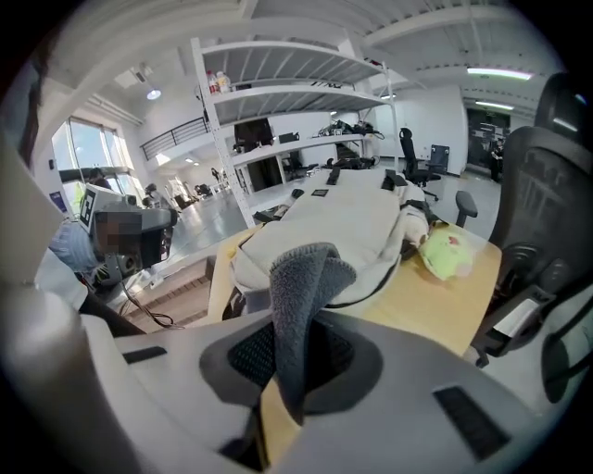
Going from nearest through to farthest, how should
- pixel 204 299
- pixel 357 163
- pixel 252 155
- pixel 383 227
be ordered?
pixel 383 227, pixel 252 155, pixel 204 299, pixel 357 163

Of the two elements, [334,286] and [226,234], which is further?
[226,234]

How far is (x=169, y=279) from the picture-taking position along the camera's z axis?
51.75 inches

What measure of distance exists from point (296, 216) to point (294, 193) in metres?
0.123

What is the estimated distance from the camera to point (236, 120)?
1.069 metres

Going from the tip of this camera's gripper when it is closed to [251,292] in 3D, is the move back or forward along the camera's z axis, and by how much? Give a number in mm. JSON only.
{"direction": "forward", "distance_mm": 91}

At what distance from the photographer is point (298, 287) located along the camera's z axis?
78 millimetres

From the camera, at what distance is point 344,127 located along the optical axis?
1.077 metres

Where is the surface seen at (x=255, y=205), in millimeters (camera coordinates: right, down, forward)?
(-310, -267, 1035)

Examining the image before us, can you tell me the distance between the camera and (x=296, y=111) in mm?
1257

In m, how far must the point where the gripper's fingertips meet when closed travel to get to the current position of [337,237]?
0.148

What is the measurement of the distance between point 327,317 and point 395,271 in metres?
0.155

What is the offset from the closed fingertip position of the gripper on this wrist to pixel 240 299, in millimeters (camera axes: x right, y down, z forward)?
(-81, 42, 97)

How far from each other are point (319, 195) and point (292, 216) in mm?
88

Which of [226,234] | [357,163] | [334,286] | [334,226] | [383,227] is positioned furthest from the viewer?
[226,234]

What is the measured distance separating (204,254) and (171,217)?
166.7 centimetres

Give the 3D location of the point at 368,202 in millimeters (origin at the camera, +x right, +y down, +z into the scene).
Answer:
(149, -77, 263)

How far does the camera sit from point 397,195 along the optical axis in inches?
9.74

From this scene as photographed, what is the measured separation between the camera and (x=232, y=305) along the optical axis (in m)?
0.219

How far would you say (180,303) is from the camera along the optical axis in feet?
3.599

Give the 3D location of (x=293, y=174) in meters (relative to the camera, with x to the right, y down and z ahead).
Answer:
(-0.059, -1.592, 3.225)

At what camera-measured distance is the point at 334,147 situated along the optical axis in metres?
3.563

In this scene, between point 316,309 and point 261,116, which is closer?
point 316,309

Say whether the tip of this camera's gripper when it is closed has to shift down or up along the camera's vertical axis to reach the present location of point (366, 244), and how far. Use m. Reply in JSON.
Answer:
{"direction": "up", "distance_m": 0.045}

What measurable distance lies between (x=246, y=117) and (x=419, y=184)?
2.716 meters

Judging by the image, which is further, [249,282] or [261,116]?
[261,116]

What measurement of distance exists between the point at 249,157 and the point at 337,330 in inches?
39.97
